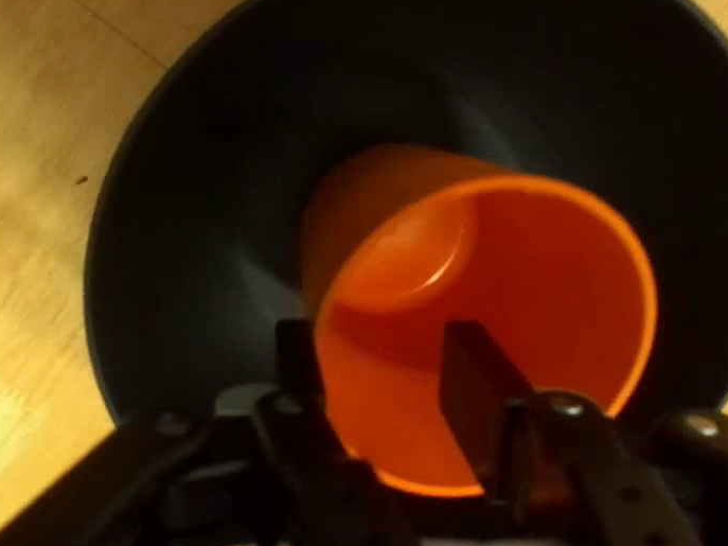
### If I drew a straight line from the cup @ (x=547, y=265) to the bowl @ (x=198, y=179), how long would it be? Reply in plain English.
Looks like 9.8 centimetres.

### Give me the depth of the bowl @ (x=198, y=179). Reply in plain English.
21.7 centimetres.

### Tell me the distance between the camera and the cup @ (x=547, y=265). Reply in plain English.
The camera is 21.8 centimetres from the cup @ (x=547, y=265).

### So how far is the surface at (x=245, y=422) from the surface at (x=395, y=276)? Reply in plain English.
Just about 13.6 centimetres.

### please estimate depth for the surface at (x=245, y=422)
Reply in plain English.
12.7 centimetres or so.

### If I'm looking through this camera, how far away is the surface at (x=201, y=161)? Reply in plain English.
Its depth is about 21.3 centimetres.

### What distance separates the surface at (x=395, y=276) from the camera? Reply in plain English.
I'd say 25.7 centimetres.

